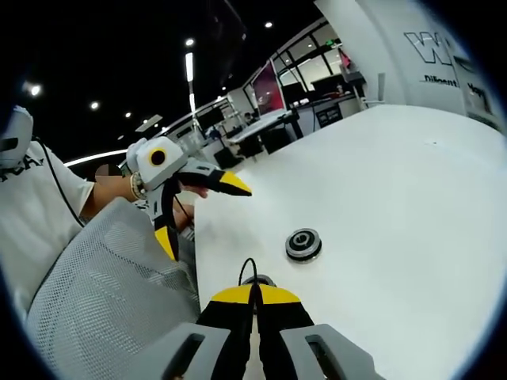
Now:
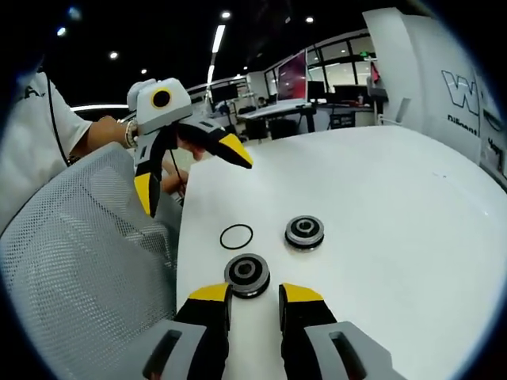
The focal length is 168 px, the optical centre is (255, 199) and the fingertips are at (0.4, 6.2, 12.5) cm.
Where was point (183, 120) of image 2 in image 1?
[182, 169]
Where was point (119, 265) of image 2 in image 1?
[148, 305]
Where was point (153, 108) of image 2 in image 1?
[153, 167]
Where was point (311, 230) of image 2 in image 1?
[308, 242]
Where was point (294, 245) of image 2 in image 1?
[294, 258]
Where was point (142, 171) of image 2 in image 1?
[160, 225]
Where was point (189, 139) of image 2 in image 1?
[191, 184]
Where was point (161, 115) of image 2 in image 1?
[162, 171]
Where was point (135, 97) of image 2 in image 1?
[135, 160]
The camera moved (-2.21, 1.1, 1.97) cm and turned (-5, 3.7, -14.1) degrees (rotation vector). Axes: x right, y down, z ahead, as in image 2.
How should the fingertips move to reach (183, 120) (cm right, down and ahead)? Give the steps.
Match in image 1: (182, 169)
Lens distortion: too large to triangulate
Estimated depth: about 20.0 cm
Right of the camera: about -10.1 cm
Down from the camera: about -11.0 cm
From the fingertips = (right, down, depth) - fingertips = (-10.1, -11.0, 20.0) - (0.4, 6.2, 12.5) = (-10.5, -17.2, 7.5) cm
Between the fingers? no
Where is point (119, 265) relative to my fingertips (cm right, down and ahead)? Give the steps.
Match in image 1: (148, 305)
Lens distortion: too large to triangulate
Estimated depth: about 13.6 cm
Right of the camera: about -15.9 cm
Down from the camera: about 7.7 cm
From the fingertips = (right, down, depth) - fingertips = (-15.9, 7.7, 13.6) - (0.4, 6.2, 12.5) = (-16.3, 1.5, 1.1) cm
Between the fingers? no
